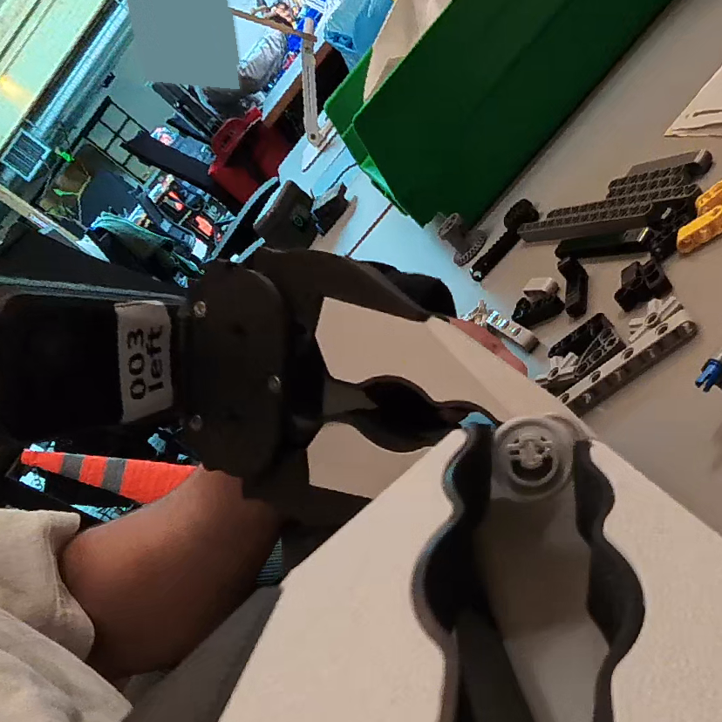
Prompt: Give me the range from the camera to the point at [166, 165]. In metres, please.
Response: 3.391 m

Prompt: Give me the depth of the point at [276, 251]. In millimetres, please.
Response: 264 mm

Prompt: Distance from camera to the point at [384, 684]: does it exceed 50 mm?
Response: Yes

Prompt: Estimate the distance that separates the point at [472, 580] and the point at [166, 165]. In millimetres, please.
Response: 3320 mm

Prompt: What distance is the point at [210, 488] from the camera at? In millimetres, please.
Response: 430 mm

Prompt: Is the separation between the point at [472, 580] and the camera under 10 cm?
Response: No

